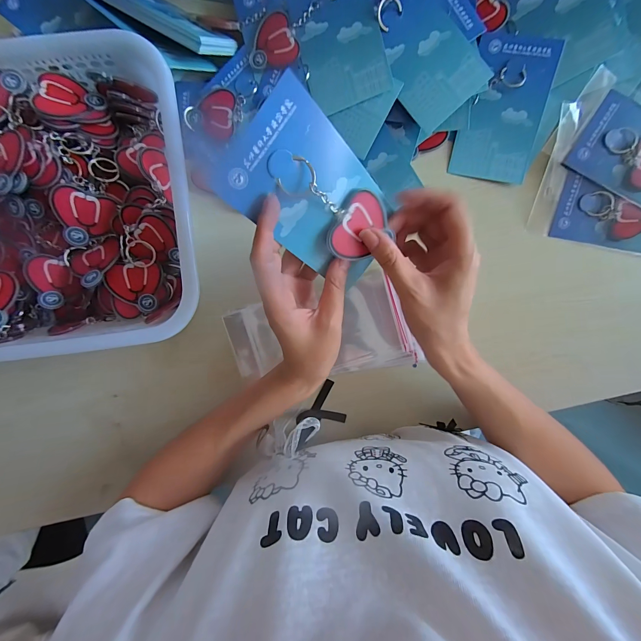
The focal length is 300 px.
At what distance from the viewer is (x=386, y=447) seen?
0.861 feet

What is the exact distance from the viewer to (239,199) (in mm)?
193

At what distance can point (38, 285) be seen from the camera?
286 millimetres

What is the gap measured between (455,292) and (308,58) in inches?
11.14

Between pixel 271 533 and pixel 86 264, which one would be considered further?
pixel 86 264

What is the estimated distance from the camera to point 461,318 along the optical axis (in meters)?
0.229

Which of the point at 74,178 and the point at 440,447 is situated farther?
the point at 74,178

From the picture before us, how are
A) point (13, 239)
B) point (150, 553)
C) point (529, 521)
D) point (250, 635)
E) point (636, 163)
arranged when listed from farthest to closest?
point (636, 163), point (13, 239), point (150, 553), point (529, 521), point (250, 635)

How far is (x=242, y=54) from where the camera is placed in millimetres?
316

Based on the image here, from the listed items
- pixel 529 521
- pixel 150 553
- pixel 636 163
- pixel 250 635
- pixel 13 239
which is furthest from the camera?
pixel 636 163

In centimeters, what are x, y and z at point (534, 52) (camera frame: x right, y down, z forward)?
(21.8, -27.3, 30.4)

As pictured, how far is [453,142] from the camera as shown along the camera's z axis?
0.327 meters

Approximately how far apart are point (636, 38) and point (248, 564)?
573mm

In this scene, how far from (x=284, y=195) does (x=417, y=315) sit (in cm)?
13.0

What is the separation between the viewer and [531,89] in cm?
30.9

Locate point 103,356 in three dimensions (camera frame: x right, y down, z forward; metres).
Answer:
(-0.251, 0.042, 0.345)

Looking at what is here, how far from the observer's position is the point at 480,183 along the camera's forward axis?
0.331 m

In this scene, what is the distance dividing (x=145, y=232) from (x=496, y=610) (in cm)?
36.0

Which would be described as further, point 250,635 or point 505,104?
point 505,104

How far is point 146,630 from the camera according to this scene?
0.169 metres

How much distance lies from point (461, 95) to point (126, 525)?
500mm

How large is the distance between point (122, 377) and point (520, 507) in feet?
1.316

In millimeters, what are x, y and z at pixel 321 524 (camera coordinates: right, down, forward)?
(1, 134, 196)
